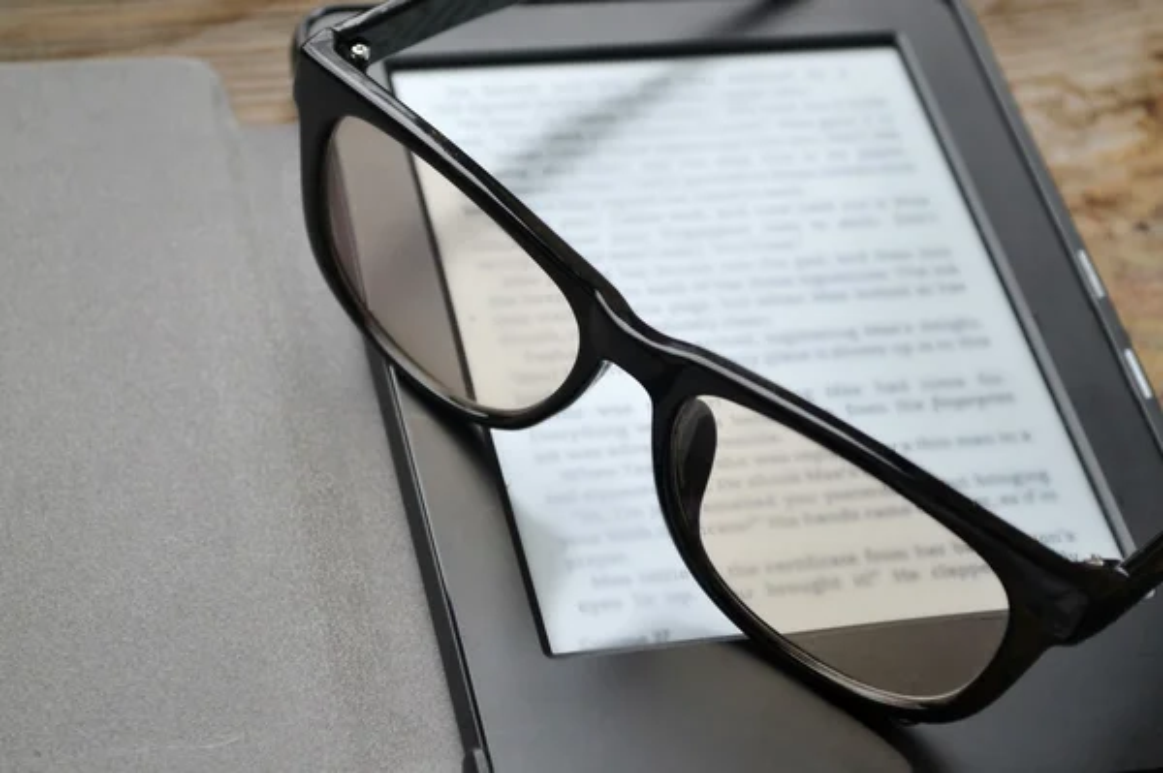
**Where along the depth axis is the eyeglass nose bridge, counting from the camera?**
341 mm

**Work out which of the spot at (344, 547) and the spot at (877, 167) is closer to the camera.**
The spot at (344, 547)

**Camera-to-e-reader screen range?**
394 mm

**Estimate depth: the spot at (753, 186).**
408 mm

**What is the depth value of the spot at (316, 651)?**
341 mm

